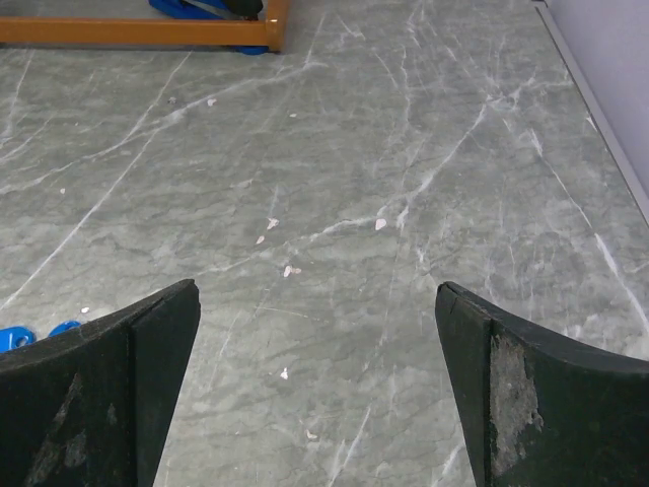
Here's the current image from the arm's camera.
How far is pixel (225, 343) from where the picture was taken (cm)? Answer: about 24.1 cm
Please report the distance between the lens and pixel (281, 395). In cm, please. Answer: about 22.5 cm
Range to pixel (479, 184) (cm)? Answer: about 31.0 cm
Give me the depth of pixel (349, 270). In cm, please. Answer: about 26.8 cm
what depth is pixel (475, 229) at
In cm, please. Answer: about 28.7 cm
